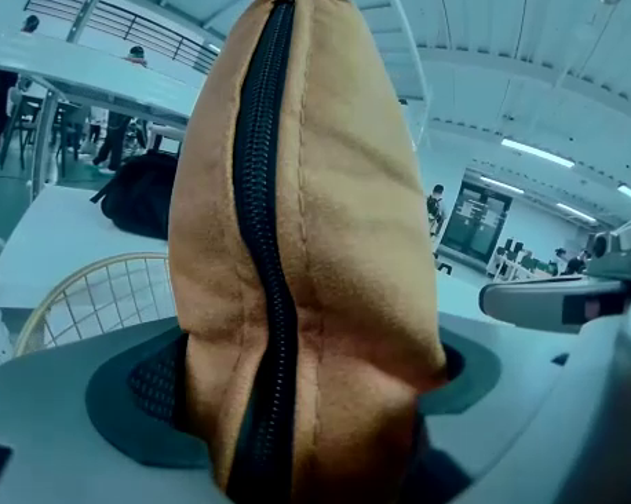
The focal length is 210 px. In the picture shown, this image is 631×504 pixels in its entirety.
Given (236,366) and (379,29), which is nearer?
(236,366)

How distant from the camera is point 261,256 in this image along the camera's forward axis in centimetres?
7.1

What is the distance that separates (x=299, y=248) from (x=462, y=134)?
187.92 inches

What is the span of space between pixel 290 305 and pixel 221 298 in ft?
0.089

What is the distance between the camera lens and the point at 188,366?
0.253ft

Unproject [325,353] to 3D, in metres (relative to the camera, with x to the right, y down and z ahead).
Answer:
(0.004, 0.038, 0.077)

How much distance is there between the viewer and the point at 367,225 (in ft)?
0.207

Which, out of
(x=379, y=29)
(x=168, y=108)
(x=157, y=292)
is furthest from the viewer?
(x=379, y=29)

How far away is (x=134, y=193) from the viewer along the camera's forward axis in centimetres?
38.6

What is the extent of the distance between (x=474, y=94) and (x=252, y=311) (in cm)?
374.9

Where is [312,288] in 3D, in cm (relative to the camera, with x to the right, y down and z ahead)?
(-0.1, 1.2, 7.0)

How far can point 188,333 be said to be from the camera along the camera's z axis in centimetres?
7.9

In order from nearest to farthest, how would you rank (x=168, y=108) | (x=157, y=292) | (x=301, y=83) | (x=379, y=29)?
(x=301, y=83) → (x=168, y=108) → (x=157, y=292) → (x=379, y=29)

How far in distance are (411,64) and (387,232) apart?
1.511 m

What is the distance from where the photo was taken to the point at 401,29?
64.0 centimetres

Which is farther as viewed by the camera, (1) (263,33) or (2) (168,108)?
(2) (168,108)

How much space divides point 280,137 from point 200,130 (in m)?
0.036

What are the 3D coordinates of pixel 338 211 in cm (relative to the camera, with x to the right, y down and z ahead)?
(0.7, -1.2, 6.1)

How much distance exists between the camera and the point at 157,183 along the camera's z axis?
416 millimetres

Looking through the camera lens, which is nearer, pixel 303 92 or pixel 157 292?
pixel 303 92

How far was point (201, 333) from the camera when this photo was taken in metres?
0.078

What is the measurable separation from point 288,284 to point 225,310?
2.9cm

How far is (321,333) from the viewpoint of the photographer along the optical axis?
7.6 centimetres
